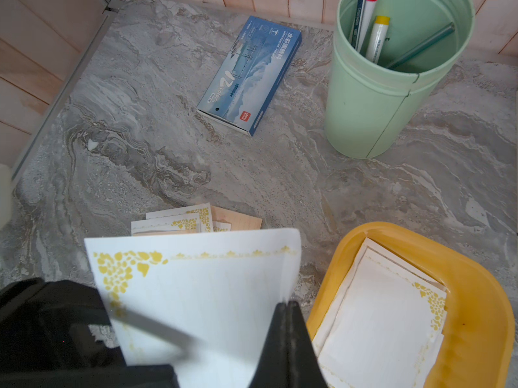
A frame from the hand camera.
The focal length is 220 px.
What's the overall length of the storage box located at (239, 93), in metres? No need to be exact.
0.19 meters
